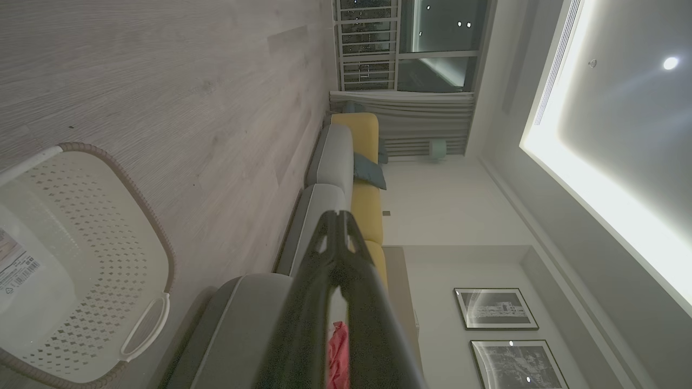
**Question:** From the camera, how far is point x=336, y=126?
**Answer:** 308.4 centimetres

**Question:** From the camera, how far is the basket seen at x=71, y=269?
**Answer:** 41.7 centimetres

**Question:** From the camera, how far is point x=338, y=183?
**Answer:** 214.3 centimetres

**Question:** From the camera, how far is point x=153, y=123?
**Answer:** 62.8 centimetres

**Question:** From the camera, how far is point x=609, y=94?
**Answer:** 263.2 centimetres

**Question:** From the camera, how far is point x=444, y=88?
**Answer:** 463.8 centimetres

